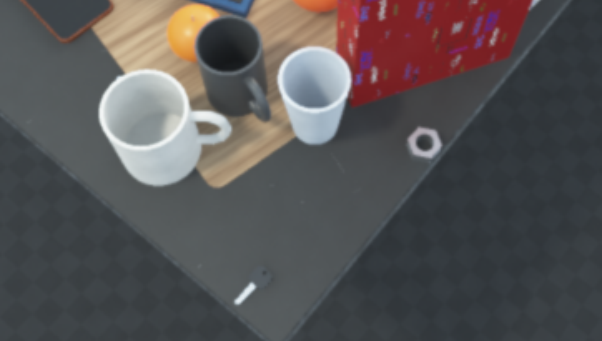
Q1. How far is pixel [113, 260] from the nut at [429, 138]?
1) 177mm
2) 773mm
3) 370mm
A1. 2)

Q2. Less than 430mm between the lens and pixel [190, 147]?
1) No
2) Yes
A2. 1)

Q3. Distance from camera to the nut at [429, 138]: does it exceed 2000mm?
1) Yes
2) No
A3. 2)

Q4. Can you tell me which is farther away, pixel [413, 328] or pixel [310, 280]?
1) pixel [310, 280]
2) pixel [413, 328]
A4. 2)

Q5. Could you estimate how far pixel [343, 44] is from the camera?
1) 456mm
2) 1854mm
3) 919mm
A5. 3)

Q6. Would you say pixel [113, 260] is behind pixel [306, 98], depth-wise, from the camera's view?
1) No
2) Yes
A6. 2)

